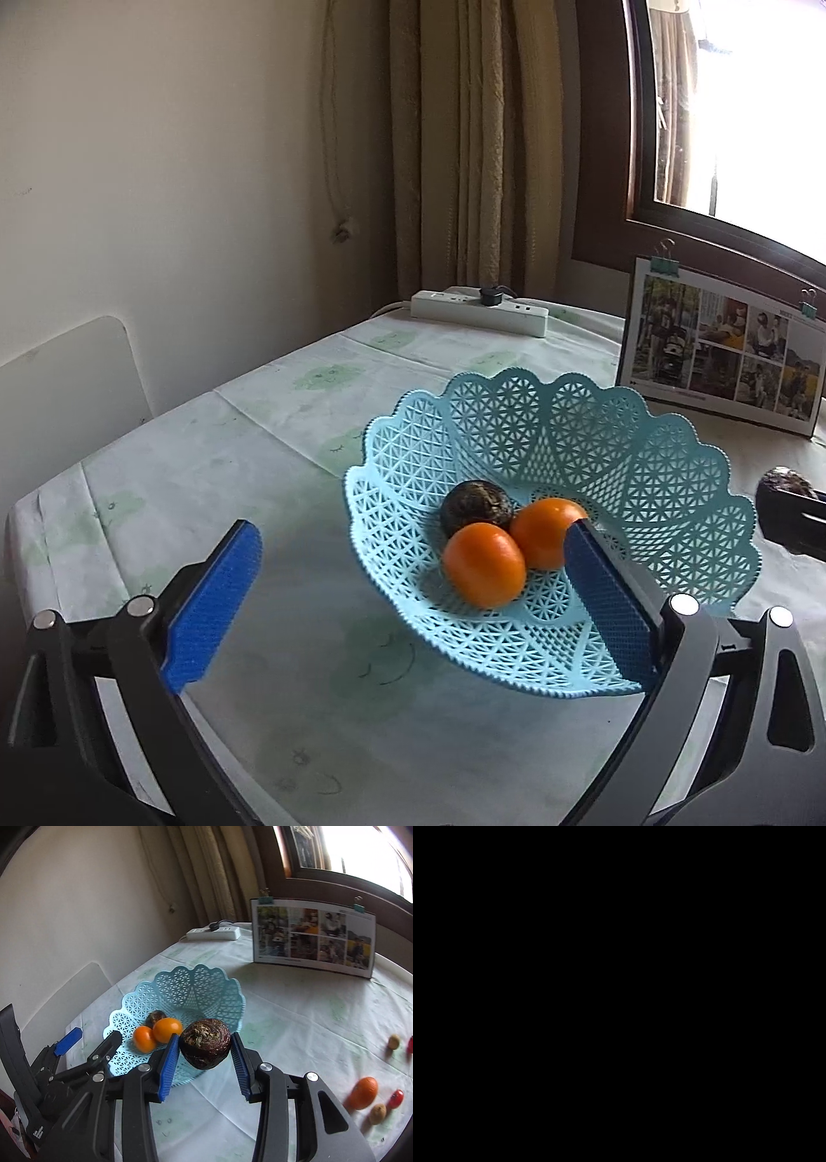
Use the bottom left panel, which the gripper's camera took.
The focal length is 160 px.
What's the depth of the light-blue lattice basket seen at [181, 986] in this frame?

29.2 cm

Need depth of the white power strip seen at [214, 933] from the camera.

47.3 cm

camera to point [154, 940] longer than camera to the dark round fruit seen at [154, 1016]?

yep

